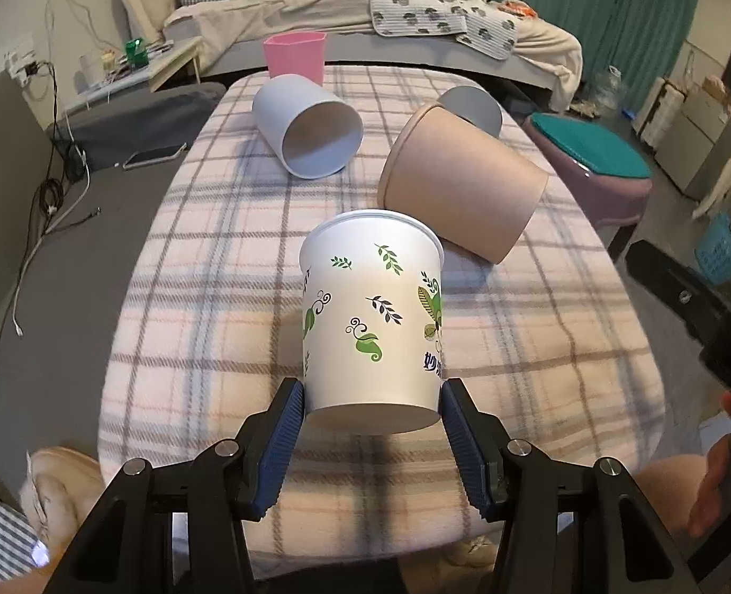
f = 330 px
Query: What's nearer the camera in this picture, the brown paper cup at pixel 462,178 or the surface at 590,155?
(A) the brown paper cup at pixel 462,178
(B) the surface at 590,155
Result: A
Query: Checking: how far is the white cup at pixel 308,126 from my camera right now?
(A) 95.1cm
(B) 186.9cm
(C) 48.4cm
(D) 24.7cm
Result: D
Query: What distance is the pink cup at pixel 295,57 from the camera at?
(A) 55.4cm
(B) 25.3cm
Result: B
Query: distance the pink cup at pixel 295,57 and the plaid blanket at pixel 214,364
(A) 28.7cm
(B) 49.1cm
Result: A
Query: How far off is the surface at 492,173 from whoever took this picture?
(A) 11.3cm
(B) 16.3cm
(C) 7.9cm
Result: B
